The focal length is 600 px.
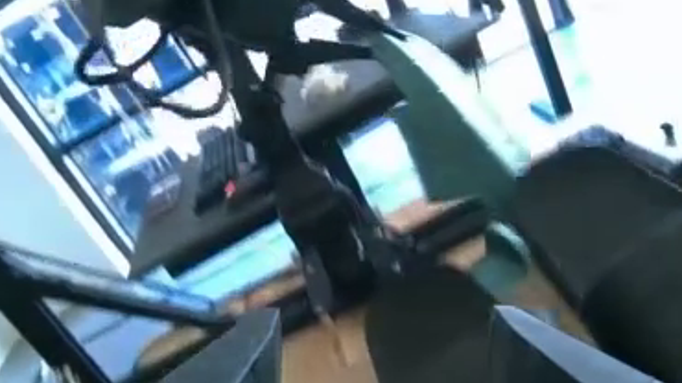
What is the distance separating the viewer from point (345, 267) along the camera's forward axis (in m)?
0.73

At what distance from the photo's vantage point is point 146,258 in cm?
109.8

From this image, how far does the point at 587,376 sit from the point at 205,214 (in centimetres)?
112.6

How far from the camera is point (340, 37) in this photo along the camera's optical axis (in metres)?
0.46

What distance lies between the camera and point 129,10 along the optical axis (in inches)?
16.05

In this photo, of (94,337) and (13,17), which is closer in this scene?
(94,337)

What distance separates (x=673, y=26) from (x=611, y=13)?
0.37 metres

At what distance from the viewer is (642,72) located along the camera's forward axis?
3.20 metres

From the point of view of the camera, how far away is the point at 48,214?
3.40m

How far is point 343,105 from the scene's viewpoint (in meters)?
1.12

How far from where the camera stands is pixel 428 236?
80.0 centimetres

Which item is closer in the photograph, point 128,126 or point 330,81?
point 330,81

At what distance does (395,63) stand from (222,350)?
0.39m

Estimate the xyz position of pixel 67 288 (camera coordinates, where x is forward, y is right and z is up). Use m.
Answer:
(0.713, -0.331, -0.118)

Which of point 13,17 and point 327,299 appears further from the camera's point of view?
point 13,17

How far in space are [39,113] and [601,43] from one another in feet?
11.04

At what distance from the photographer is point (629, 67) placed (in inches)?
131.19

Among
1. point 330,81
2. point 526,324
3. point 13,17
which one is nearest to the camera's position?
point 526,324

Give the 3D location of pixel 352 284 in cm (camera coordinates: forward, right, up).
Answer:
(73.9, 1.5, -11.6)

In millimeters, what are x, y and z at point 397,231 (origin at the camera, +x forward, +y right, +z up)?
(790, 74, -53)

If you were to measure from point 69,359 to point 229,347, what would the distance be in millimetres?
746

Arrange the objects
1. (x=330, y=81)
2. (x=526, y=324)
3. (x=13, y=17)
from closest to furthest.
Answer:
(x=526, y=324), (x=330, y=81), (x=13, y=17)

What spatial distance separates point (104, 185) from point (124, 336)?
299.9cm
